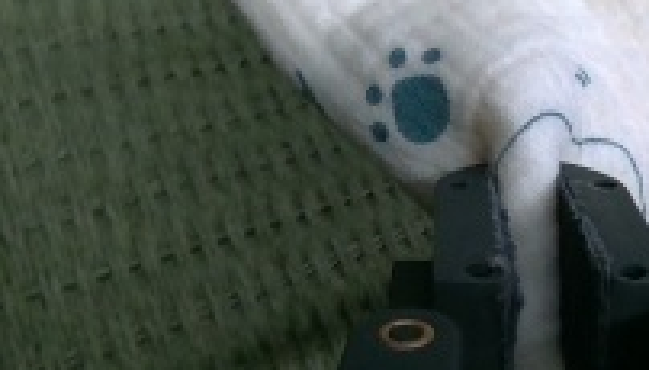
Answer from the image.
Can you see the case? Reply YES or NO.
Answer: NO
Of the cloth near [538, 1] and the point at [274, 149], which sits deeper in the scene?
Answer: point at [274, 149]
